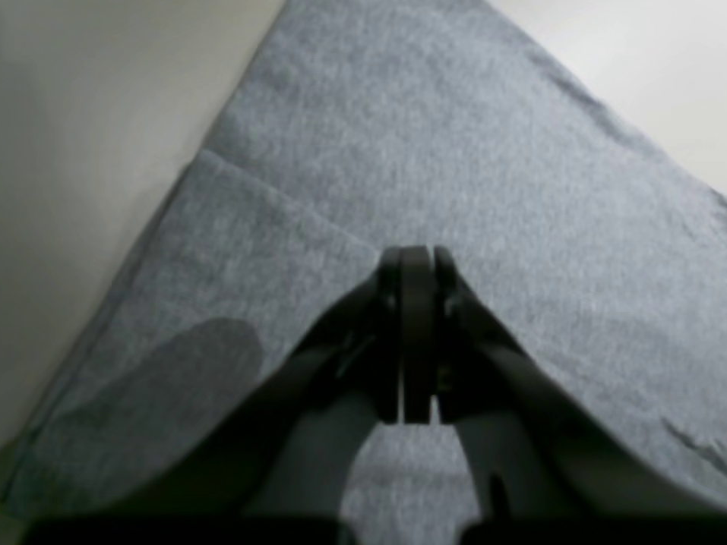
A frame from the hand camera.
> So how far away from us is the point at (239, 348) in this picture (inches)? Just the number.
7.5
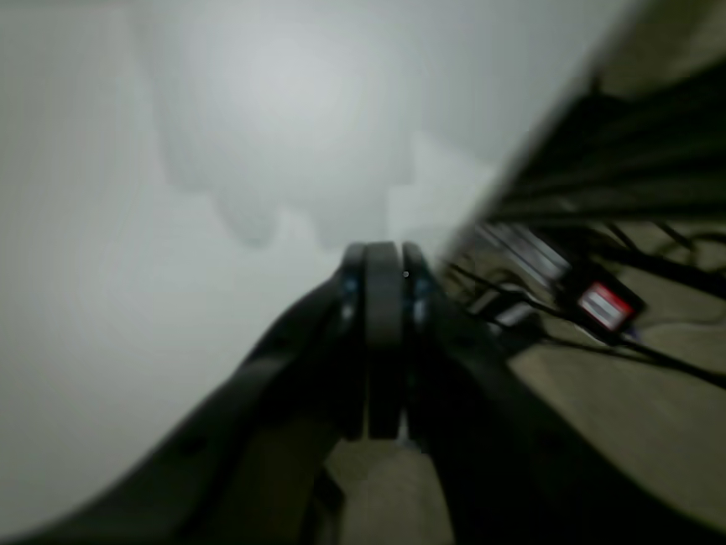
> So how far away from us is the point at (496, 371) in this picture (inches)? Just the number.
2.9
